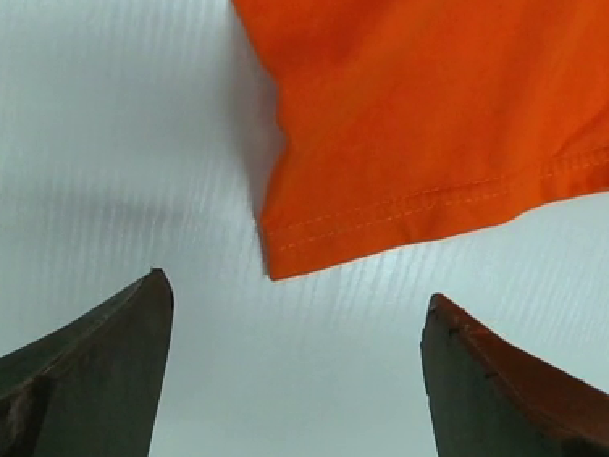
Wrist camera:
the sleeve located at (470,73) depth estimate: 20.9 cm
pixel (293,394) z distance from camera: 23.4 cm
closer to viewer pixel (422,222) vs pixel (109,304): pixel (109,304)
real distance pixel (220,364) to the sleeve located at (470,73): 13.0 cm
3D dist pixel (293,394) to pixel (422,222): 7.9 cm
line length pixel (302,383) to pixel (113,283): 7.9 cm
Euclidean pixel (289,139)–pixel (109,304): 8.2 cm
